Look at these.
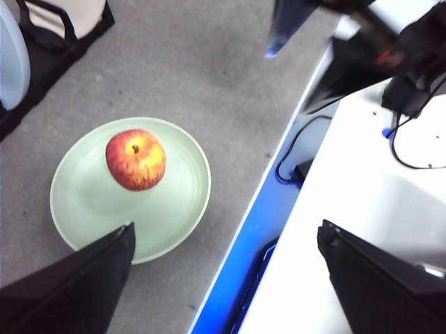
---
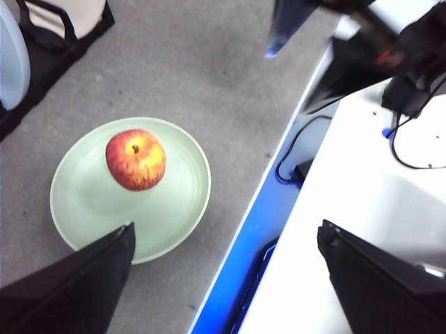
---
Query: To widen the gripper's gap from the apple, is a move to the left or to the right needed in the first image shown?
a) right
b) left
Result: a)
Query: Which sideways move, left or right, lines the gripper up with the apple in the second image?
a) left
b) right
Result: a)
